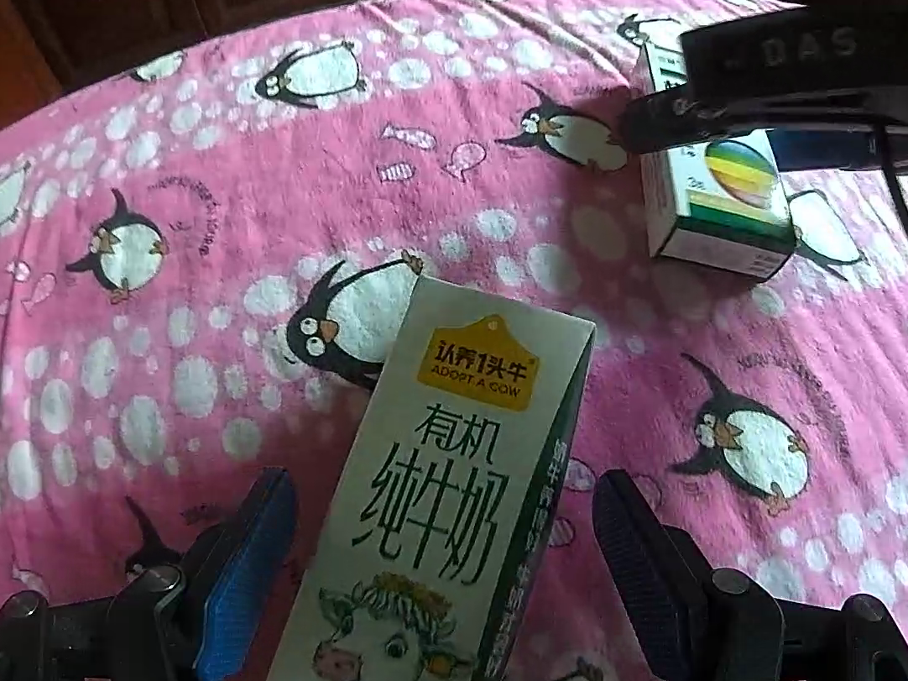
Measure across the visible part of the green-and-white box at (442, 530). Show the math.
Actual size ≈ 4.7 cm
Endpoints: (334, 494), (537, 563)
Apparent size = √((537 − 334)² + (563 − 494)²) = 214 px
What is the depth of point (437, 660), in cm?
9.6
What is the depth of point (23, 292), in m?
0.176
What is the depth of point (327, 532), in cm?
10.8
